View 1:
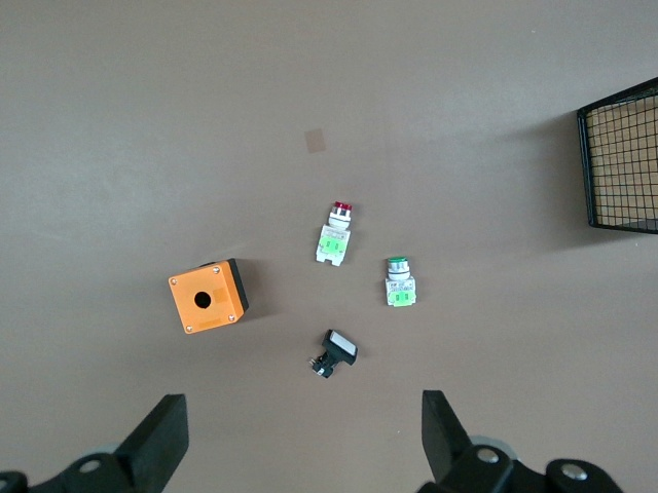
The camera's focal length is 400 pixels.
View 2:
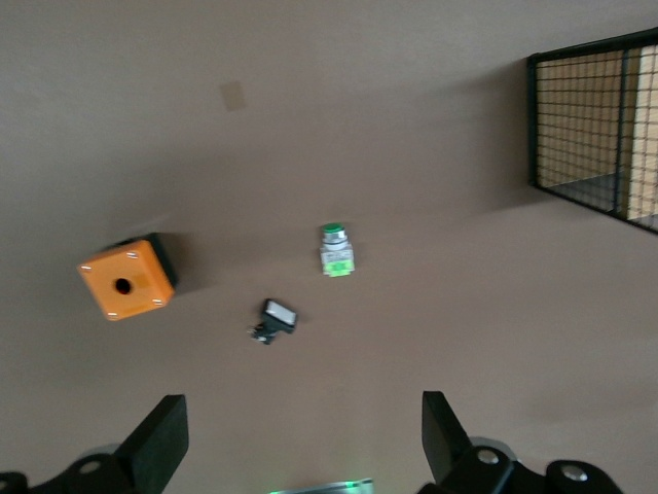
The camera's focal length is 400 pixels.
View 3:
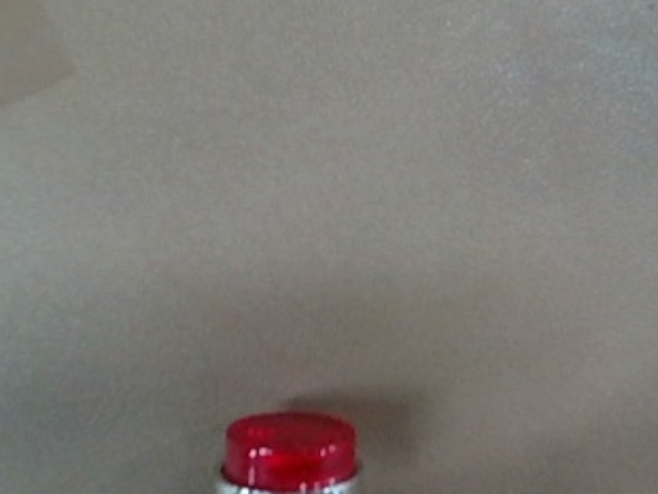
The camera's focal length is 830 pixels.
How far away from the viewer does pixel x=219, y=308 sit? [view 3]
158 mm
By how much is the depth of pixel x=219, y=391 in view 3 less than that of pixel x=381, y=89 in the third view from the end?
359 mm
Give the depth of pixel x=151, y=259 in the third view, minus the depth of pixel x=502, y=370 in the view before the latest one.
-471 mm
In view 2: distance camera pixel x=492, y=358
619 mm
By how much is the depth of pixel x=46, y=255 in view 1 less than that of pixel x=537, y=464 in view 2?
147 mm
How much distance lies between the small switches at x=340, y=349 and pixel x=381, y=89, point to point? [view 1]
348 mm
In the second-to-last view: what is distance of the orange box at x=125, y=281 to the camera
472 mm
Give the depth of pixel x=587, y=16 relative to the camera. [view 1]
496 mm
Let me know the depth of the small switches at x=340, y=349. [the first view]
537 mm
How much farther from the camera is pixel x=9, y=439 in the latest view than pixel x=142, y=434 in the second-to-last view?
43 mm
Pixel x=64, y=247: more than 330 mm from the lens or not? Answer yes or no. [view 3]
no
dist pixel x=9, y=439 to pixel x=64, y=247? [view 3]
39 mm
